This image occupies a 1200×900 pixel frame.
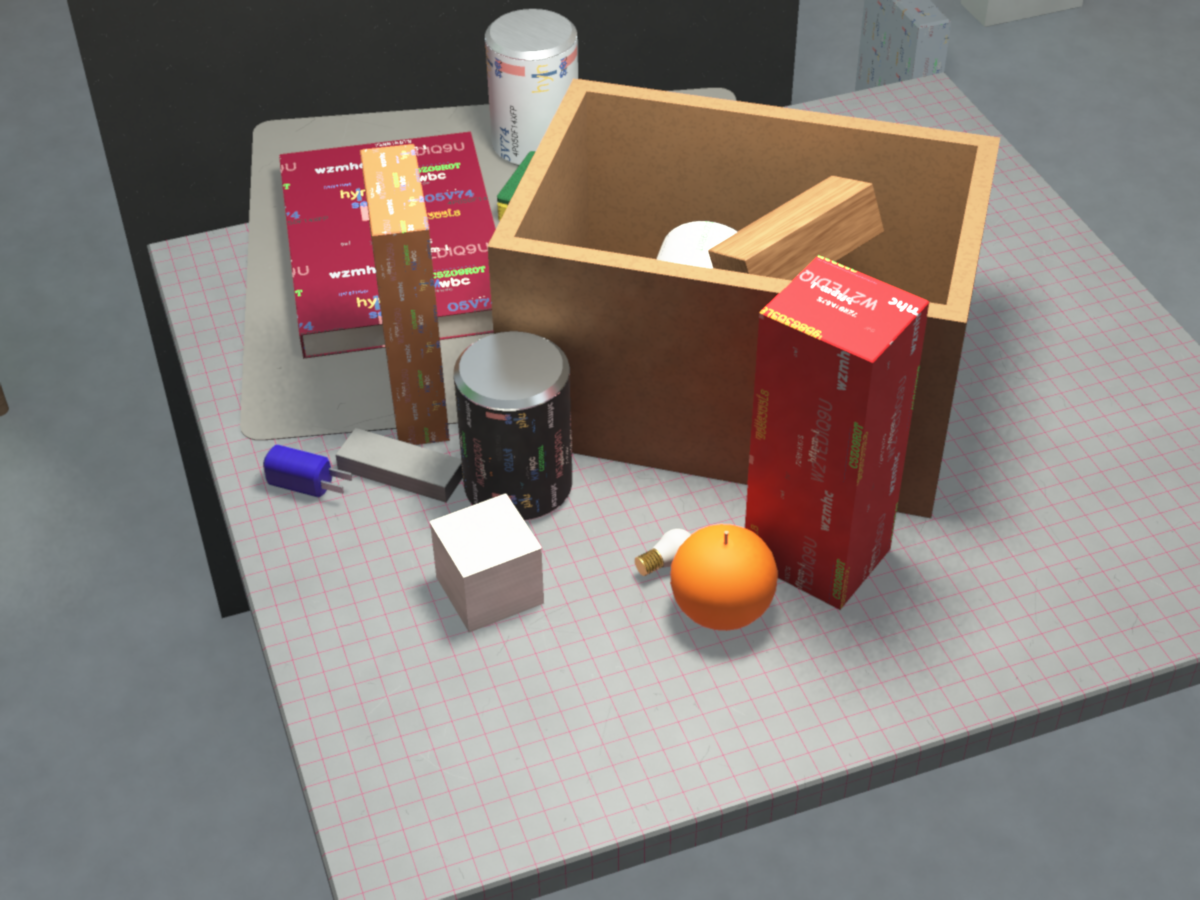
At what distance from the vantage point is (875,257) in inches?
49.33

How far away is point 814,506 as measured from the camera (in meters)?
1.055

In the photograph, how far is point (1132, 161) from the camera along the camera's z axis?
2.829 metres

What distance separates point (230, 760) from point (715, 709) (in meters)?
1.094

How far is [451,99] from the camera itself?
176.6 cm

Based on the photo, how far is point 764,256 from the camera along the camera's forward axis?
3.687ft

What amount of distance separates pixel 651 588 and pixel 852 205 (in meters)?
0.288

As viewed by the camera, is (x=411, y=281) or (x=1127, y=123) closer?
(x=411, y=281)

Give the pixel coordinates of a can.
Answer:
(515, 422)

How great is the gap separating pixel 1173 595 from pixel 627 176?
478 millimetres

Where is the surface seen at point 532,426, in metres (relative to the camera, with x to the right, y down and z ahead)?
(-0.043, -0.015, 1.096)

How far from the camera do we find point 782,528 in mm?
1086

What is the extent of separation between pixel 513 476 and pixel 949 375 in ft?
0.930

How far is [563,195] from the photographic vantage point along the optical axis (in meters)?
1.209

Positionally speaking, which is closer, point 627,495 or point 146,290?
point 627,495

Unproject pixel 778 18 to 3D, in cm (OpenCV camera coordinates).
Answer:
(18.9, -45.7, 184.0)

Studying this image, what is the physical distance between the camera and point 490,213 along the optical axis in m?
1.364

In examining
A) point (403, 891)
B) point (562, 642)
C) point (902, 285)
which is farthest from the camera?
point (902, 285)
